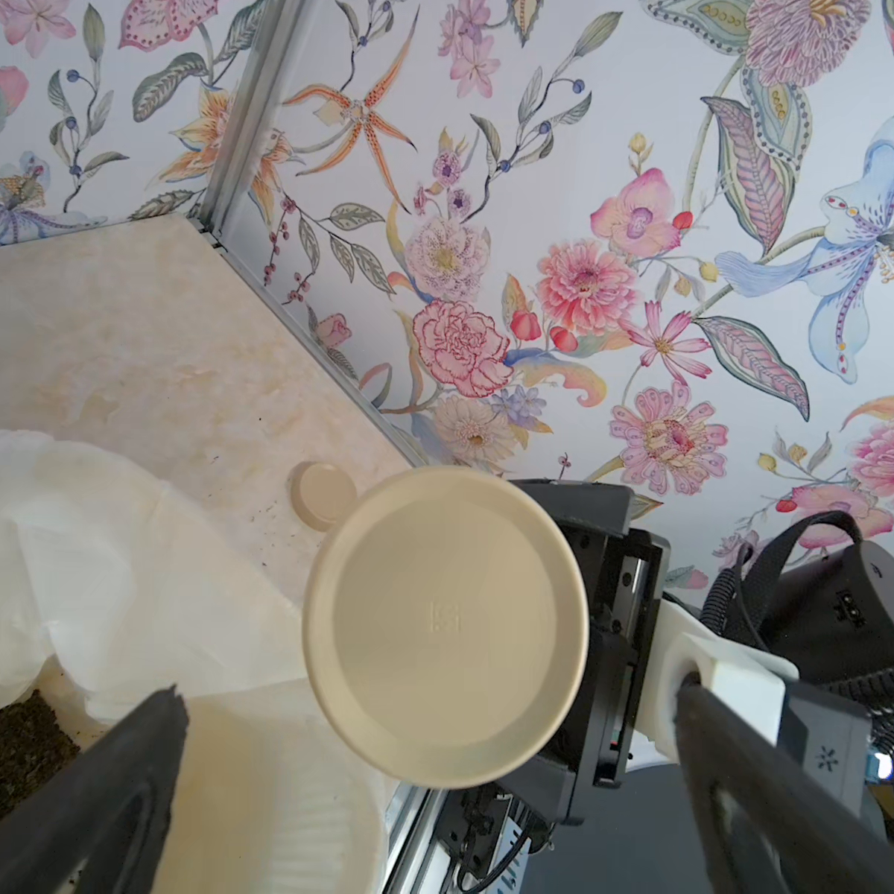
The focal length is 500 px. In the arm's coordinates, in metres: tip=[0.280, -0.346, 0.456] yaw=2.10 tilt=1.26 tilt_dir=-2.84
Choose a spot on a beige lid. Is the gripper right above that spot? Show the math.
Beige lid: pixel (448, 616)
Where the gripper would land: (96, 855)
Gap right in the image: about 0.019 m
Gap up in the image: about 0.030 m
Image right, in the arm's axes = (cos(yaw), sin(yaw)) = (cos(2.10), sin(2.10)) = (-0.505, 0.863)
Image up, in the arm's axes = (-sin(yaw), cos(yaw)) = (-0.863, -0.505)
Move = gap right * image right + gap up * image up = 0.019 * (-0.505, 0.863) + 0.030 * (-0.863, -0.505) = (-0.035, 0.001) m
Target = tip + move = (0.280, -0.346) + (-0.035, 0.001) = (0.245, -0.345) m
Distance to move = sqrt((-0.035)^2 + 0.001^2) = 0.035 m
Lined up (within 0.02 m)? 0.035 >= 0.02, so no
